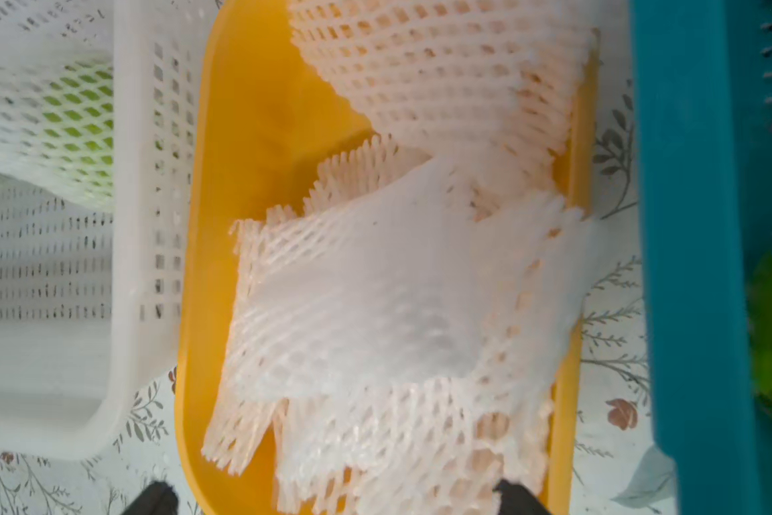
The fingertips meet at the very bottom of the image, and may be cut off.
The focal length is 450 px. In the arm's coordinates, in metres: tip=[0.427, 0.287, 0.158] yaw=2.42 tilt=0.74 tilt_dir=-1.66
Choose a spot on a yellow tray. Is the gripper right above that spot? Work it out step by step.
Yellow tray: at (254, 156)
Spot straight below the gripper: (438, 433)
Gap right in the picture: about -0.101 m
Gap up in the picture: about 0.115 m
Picture right, in the arm's axes = (cos(yaw), sin(yaw)) = (cos(2.42), sin(2.42)) = (-0.751, 0.661)
Picture up, in the arm's axes = (-sin(yaw), cos(yaw)) = (-0.661, -0.751)
Move = gap right * picture right + gap up * picture up = -0.101 * (-0.751, 0.661) + 0.115 * (-0.661, -0.751) = (0.000, -0.153) m
Target = tip + move = (0.427, 0.287) + (0.000, -0.153) = (0.427, 0.134) m
Length of the move = sqrt(0.000^2 + (-0.153)^2) = 0.153 m
Lined up (within 0.02 m)? 0.153 >= 0.02, so no
